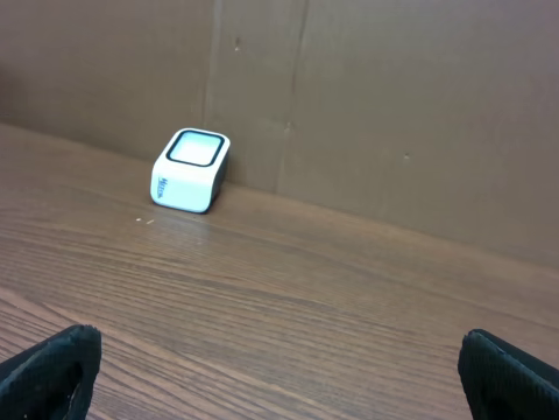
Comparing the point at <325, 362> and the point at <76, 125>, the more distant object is the point at <76, 125>.
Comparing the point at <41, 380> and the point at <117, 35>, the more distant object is the point at <117, 35>.
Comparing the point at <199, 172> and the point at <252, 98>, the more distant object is the point at <252, 98>.
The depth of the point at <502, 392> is 8 centimeters.
